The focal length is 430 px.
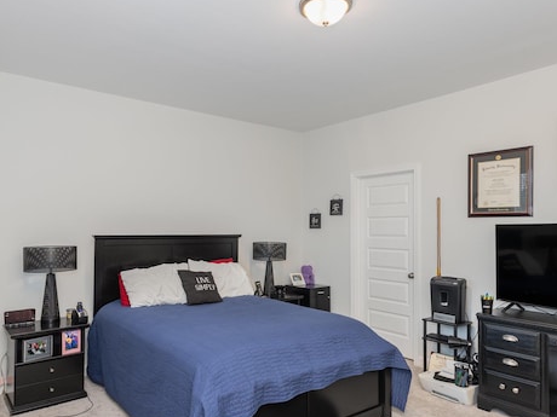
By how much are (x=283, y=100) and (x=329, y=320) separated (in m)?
2.26

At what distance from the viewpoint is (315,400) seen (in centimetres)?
274

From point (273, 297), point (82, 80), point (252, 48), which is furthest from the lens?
point (273, 297)

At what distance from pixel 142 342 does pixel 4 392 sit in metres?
1.48

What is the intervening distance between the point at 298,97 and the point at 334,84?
0.48 m

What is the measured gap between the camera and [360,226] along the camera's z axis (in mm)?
5070

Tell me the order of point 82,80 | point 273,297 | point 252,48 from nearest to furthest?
1. point 252,48
2. point 82,80
3. point 273,297

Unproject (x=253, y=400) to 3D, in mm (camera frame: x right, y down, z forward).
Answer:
(-136, 1035, 2341)

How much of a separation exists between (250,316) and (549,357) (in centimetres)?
208

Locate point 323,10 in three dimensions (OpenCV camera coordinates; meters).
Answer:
(0.25, -1.10, 2.42)

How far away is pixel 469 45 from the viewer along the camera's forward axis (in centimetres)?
310

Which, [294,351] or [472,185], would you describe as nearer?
[294,351]

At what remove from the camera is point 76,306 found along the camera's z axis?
3.74m

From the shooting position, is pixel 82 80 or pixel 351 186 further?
pixel 351 186

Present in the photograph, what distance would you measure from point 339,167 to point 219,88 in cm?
190

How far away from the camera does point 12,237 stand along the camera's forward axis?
3512 mm

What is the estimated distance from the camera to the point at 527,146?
3.68m

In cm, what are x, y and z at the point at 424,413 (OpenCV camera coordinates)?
(106, 151, 327)

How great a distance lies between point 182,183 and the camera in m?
4.63

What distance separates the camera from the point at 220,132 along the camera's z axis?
196 inches

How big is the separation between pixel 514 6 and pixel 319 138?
309 centimetres

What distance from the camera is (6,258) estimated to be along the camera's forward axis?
3471mm

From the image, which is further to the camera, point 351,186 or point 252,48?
point 351,186
